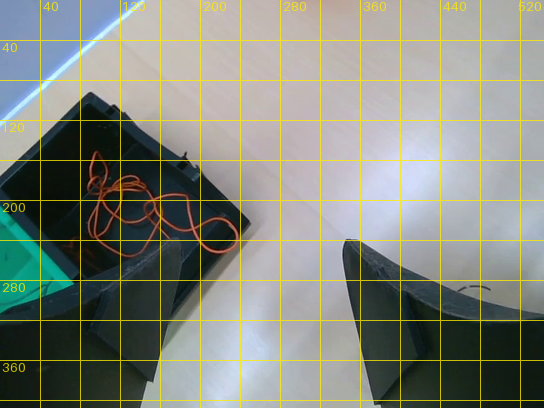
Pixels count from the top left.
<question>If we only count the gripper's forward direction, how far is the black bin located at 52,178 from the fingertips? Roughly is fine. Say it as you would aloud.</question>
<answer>Thirteen centimetres</answer>
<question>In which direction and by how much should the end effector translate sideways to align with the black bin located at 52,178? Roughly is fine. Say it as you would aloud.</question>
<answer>Twenty centimetres left</answer>
